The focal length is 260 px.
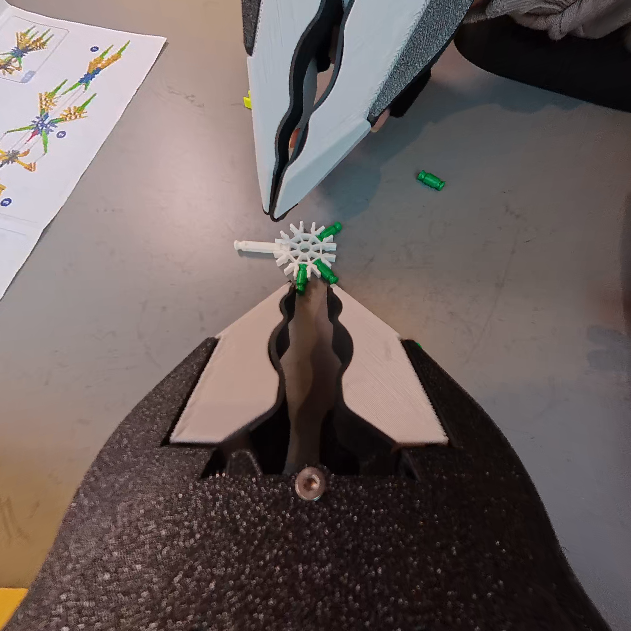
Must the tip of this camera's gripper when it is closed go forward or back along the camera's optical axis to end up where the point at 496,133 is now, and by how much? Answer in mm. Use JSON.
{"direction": "forward", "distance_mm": 38}

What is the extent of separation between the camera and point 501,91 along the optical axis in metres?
0.20

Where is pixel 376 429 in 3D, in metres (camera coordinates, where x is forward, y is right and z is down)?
(0.066, 0.015, 0.028)

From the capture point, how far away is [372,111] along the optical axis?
0.371 feet

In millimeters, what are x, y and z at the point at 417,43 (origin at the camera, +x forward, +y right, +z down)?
(101, 39, -103)

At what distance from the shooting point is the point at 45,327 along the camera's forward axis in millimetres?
151

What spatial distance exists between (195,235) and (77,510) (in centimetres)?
15.0

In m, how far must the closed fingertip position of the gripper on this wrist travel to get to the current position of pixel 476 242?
0.11

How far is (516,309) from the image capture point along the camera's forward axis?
15.4 cm

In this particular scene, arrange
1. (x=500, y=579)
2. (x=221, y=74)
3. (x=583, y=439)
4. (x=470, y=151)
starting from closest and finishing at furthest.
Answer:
(x=500, y=579)
(x=583, y=439)
(x=470, y=151)
(x=221, y=74)

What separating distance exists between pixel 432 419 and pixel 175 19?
355 mm

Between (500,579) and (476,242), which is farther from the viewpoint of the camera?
(476,242)

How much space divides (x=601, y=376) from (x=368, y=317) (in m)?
0.14

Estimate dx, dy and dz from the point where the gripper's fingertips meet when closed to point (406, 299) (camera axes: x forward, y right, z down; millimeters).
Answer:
(4, 54, 5)

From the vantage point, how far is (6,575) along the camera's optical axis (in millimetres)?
118

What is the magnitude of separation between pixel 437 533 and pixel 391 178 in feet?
0.62

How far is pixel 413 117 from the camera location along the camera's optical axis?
7.70 inches

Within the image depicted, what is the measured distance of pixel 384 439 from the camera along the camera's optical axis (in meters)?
0.06

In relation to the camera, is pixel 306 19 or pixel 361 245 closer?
pixel 306 19

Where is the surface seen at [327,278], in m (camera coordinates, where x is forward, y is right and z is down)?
(0.156, 0.007, -0.022)

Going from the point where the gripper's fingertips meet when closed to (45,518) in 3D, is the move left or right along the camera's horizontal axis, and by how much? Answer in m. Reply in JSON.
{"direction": "left", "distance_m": 0.127}

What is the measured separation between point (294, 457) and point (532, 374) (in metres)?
0.14

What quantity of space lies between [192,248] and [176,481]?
14.3 centimetres

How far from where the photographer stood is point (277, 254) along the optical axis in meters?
0.16

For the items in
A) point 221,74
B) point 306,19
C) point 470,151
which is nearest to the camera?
point 306,19

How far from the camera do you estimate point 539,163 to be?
0.18 meters
